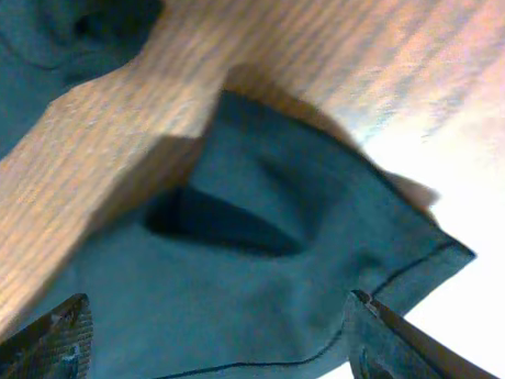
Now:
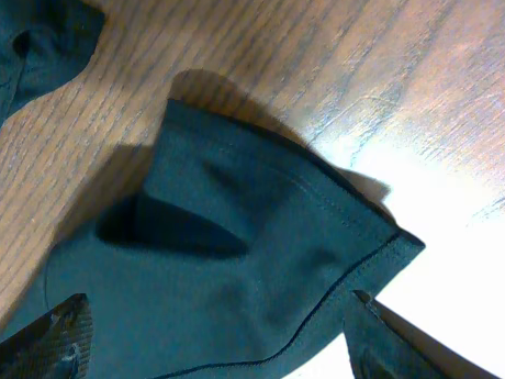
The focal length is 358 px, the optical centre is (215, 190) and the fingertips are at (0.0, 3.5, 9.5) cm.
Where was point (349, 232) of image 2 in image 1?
[397, 237]
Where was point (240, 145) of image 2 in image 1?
[295, 142]
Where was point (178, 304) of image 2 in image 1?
[218, 301]
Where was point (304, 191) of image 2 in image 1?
[354, 193]
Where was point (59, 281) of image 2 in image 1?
[93, 270]
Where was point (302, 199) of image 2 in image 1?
[352, 201]
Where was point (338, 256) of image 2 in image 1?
[384, 261]
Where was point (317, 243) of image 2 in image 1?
[364, 247]
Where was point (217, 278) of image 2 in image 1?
[263, 276]
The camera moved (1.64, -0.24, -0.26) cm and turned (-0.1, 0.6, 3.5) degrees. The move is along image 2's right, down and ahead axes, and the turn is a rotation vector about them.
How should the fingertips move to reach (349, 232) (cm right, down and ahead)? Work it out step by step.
Same point in image 1: (397, 237)
Lens distortion: small
Without the rotation = (397, 237) rotated by (0.1, -0.6, -3.5) degrees = (395, 225)
Parallax in x = 395 - 349 = 46 px
Pixels from centre = 395 - 215 = 180 px
Depth = (focal length * move right - pixels from centre * move ahead) / parallax = (358 * 1.64 - 180 * (-0.26)) / 46 = (587.12 - (-46.8)) / 46 = 633.92 / 46 = 13.8 cm
Right of the camera = (x - centre x) * depth / focal length = (349 - 215) * 13.8 / 358 = 5.2 cm
Down from the camera = (y - centre y) * depth / focal length = (232 - 190) * 13.8 / 358 = 1.6 cm
From the fingertips = (right, down, depth) - fingertips = (5.2, 1.6, 13.8) - (0.0, 3.5, 9.5) = (5.2, -1.9, 4.3) cm
Between the fingers? no
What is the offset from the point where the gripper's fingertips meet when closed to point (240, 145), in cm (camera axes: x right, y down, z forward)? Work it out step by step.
Same point in image 1: (295, 142)
Lens distortion: small
Without the rotation = (295, 142) rotated by (0.1, -0.6, -3.5) degrees = (288, 137)
Parallax in x = 288 - 240 = 48 px
Pixels from centre = 288 - 215 = 73 px
Depth = (focal length * move right - pixels from centre * move ahead) / parallax = (358 * 1.64 - 73 * (-0.26)) / 48 = (587.12 - (-18.98)) / 48 = 606.1 / 48 = 12.6 cm
Right of the camera = (x - centre x) * depth / focal length = (240 - 215) * 12.6 / 358 = 0.9 cm
Down from the camera = (y - centre y) * depth / focal length = (145 - 190) * 12.6 / 358 = -1.6 cm
From the fingertips = (right, down, depth) - fingertips = (0.9, -1.6, 12.6) - (0.0, 3.5, 9.5) = (0.9, -5.1, 3.1) cm
Between the fingers? no
